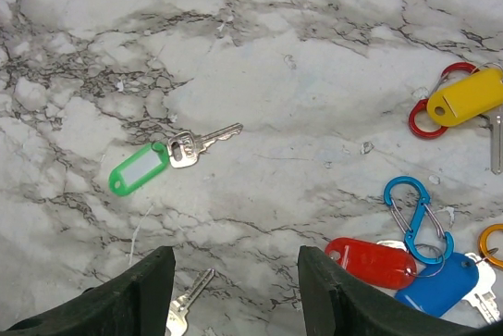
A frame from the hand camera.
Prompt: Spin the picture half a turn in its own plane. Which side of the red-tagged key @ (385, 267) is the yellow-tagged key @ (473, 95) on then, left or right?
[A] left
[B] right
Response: A

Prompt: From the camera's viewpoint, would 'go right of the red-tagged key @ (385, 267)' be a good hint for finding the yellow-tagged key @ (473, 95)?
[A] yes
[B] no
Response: A

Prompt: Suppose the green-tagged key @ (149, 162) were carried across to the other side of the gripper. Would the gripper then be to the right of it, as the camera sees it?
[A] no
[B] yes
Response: A

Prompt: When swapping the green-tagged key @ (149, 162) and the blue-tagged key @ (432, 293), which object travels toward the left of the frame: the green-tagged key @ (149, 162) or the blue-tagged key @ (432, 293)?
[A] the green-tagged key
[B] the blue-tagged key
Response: B

